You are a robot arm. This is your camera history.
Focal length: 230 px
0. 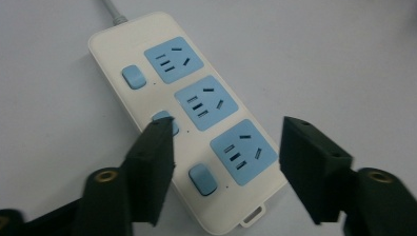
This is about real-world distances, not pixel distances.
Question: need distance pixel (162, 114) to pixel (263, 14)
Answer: 17cm.

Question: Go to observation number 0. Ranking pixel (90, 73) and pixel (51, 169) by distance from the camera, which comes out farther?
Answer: Pixel (90, 73).

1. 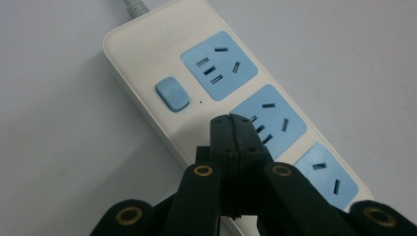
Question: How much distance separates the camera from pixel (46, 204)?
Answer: 12cm.

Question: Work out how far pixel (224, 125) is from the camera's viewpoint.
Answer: 10cm.

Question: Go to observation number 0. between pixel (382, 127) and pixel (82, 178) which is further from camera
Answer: Pixel (382, 127).

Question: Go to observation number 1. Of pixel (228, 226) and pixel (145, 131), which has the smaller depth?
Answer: Pixel (228, 226).

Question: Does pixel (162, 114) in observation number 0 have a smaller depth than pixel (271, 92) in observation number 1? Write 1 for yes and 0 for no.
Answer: 0

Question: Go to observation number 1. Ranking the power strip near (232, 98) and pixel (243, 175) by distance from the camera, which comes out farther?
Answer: The power strip near (232, 98).

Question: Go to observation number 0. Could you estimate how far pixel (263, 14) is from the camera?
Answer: 25cm.

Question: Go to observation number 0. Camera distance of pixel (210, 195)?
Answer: 14cm.

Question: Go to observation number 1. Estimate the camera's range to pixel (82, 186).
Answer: 13cm.

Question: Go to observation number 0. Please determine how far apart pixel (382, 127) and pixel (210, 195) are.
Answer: 18cm.

